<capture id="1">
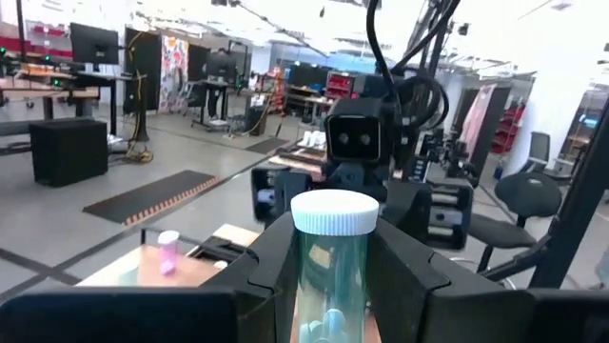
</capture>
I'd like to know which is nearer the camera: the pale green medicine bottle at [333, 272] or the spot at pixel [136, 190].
The pale green medicine bottle at [333, 272].
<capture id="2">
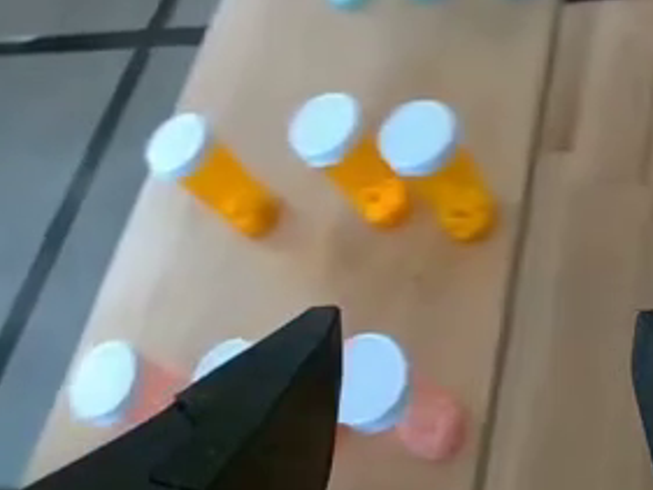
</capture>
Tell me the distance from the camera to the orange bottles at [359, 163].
It's about 0.28 m away.
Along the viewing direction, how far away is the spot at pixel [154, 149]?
Roughly 0.31 m from the viewpoint.
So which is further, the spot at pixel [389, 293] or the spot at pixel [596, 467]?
I'd go with the spot at pixel [596, 467].
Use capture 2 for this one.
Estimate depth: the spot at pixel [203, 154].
Close to 0.30 m.
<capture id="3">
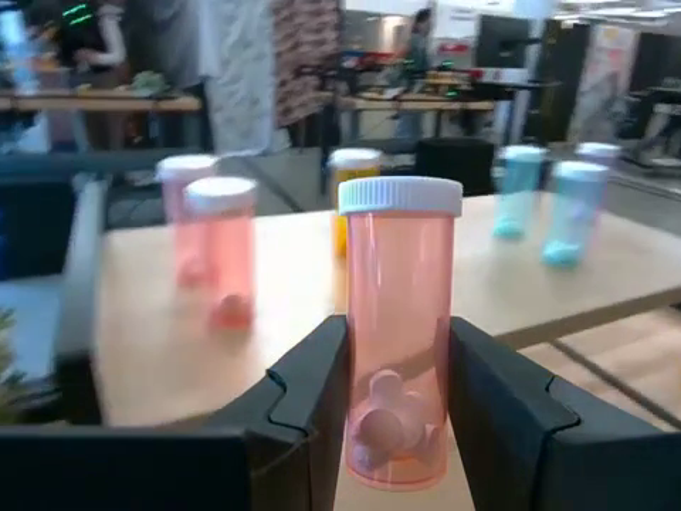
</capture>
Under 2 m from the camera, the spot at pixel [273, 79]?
no
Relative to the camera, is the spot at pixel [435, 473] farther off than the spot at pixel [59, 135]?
no
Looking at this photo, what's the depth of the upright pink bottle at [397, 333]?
Maybe 0.09 m.
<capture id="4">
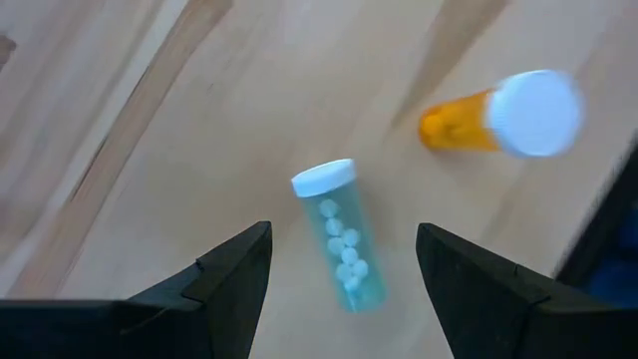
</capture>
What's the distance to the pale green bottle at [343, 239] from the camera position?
It's 0.14 m away.
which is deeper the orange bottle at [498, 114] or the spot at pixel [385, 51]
Probably the spot at pixel [385, 51].
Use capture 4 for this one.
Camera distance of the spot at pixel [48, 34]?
Close to 0.13 m.
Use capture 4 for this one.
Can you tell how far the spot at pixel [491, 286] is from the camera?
Around 0.07 m.
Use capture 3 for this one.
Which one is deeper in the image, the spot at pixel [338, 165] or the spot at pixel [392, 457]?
It's the spot at pixel [338, 165].
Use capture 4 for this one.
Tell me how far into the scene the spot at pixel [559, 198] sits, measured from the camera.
Approximately 0.18 m.
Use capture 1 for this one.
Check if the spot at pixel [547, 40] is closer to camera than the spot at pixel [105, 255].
no
